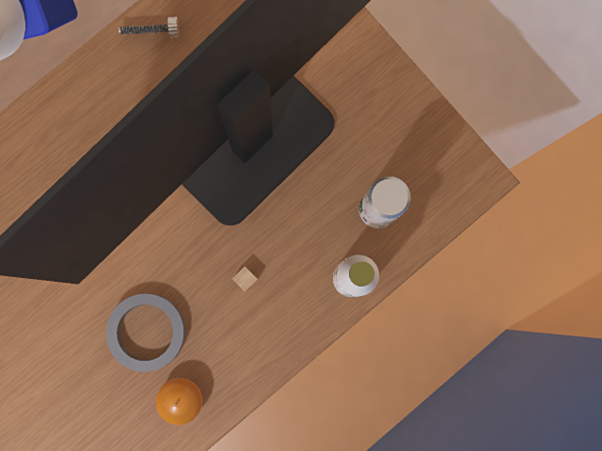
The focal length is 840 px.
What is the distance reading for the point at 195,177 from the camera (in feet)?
3.81

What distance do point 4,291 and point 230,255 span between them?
0.32 metres

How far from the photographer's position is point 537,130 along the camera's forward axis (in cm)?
161.2

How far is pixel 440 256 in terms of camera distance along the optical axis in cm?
204.4

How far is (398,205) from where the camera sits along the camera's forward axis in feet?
3.41

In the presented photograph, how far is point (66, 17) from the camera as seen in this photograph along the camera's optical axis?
0.72 metres

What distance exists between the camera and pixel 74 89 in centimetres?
118.0

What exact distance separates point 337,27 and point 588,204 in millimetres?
1200

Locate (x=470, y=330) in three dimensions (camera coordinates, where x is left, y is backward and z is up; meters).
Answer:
(-0.409, -2.028, -0.253)

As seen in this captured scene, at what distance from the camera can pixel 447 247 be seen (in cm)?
204.6

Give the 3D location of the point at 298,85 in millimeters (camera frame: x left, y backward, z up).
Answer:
(3, -1177, 198)

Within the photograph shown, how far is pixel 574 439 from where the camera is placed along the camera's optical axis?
1.13 metres

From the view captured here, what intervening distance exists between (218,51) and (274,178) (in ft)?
1.37

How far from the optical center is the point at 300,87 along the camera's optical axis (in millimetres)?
1177

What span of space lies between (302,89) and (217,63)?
401mm

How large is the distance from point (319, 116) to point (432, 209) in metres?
0.20

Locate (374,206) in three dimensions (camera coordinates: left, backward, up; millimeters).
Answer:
(-91, -1038, 24)

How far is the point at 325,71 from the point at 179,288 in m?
0.37
